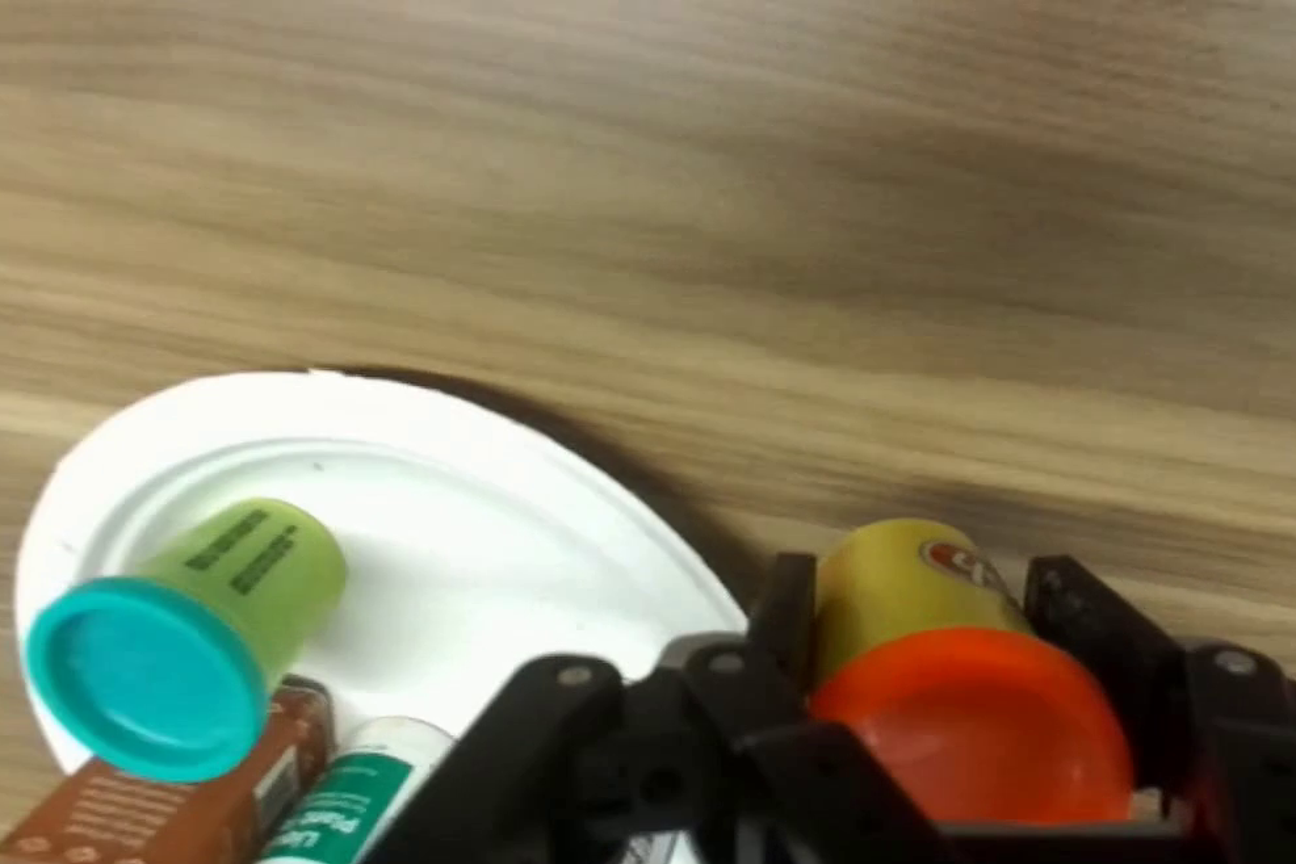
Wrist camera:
If two balls were rolled at equal speed straight from the camera, one to the orange lid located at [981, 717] and one to the green cup, which object would be hit later, the green cup or the orange lid?
The green cup.
Suppose a toss meant for the green cup hit the orange lid instead. Did it go wide to the right or left of the target, as seen by the camera?
Right.
In a depth visualization where nearer surfaces are drawn brighter, which would appear darker, the orange lid or the green cup?
The green cup.
If the orange lid and the green cup traded places, would the orange lid then be on the left or right of the green cup in the photo?
Left.
